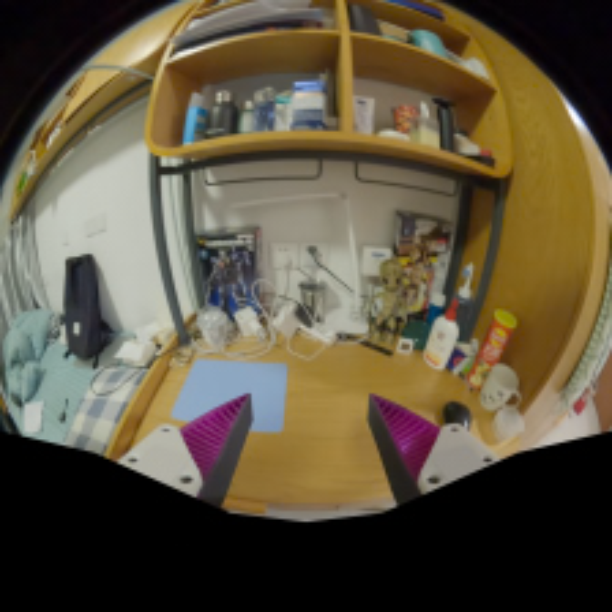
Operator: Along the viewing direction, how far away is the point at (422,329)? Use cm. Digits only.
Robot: 68.3
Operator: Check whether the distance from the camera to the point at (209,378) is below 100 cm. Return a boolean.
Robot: true
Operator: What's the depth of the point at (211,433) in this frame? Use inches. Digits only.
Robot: 4.0
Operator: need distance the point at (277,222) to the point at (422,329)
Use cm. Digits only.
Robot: 55.9
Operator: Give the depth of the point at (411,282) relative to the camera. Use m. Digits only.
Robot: 0.709
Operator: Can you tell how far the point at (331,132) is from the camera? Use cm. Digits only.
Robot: 34.6
